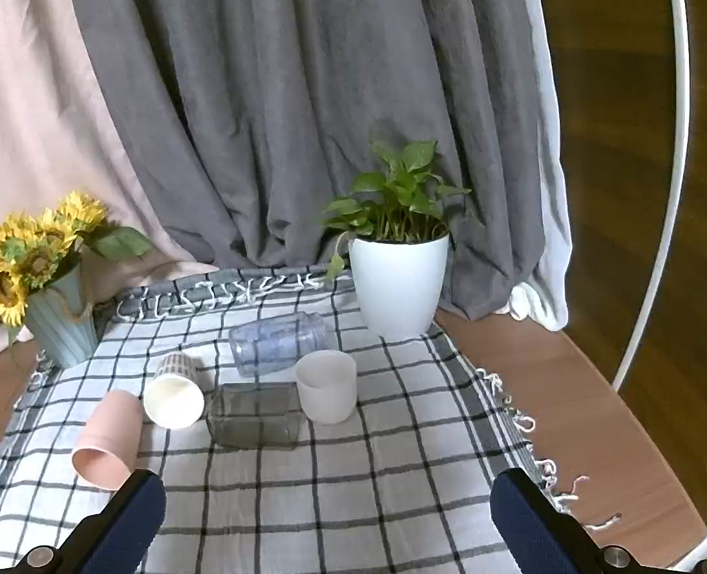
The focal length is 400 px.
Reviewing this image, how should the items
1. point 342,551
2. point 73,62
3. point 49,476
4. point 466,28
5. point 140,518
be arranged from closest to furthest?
point 140,518 → point 342,551 → point 49,476 → point 466,28 → point 73,62

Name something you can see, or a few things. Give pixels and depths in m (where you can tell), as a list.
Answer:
- dark square glass [255, 415]
- clear bluish cup [280, 334]
- pink cup [106, 441]: 0.334 m
- striped paper cup [174, 392]: 0.425 m
- white cup [326, 386]: 0.406 m

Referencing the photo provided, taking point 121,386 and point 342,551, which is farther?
point 121,386

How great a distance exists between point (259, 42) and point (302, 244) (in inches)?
13.59

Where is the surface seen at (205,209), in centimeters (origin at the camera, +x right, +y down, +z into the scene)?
(-24.4, -13.7, 63.0)

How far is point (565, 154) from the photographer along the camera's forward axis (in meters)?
0.526

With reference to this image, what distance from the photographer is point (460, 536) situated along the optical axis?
11.83 inches

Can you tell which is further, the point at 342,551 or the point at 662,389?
the point at 662,389

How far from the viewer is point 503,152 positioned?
0.516m

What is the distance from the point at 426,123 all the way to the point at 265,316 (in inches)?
15.85

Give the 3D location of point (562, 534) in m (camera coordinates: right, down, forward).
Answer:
(0.048, 0.052, 0.067)

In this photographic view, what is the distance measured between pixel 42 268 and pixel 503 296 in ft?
2.244

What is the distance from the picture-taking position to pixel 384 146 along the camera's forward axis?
1.932 ft

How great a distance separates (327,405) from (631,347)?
0.407 metres

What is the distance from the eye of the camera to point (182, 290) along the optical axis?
0.686m

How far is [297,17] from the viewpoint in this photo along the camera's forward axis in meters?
0.536

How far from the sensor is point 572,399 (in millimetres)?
456

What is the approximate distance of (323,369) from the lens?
433 millimetres
